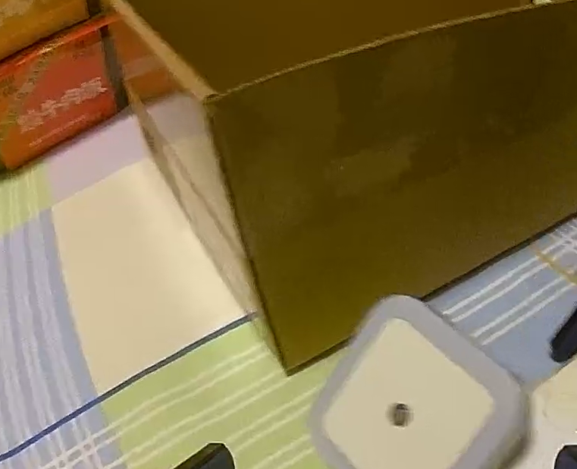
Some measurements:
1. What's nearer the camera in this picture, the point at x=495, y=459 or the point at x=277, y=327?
The point at x=495, y=459
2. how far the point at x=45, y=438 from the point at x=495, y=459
19.1 cm
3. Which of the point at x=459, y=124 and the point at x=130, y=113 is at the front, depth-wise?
The point at x=459, y=124
